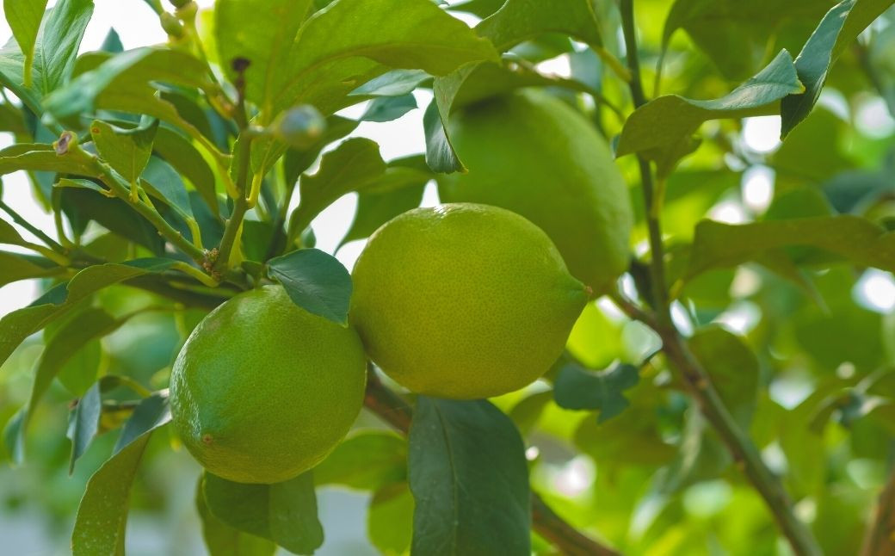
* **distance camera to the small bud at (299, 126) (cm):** 37.7
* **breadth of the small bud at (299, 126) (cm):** 1.4
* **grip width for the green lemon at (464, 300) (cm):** 6.7
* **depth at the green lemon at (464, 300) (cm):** 49.7
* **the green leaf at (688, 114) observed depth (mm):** 500
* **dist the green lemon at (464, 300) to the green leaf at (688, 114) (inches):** 3.9
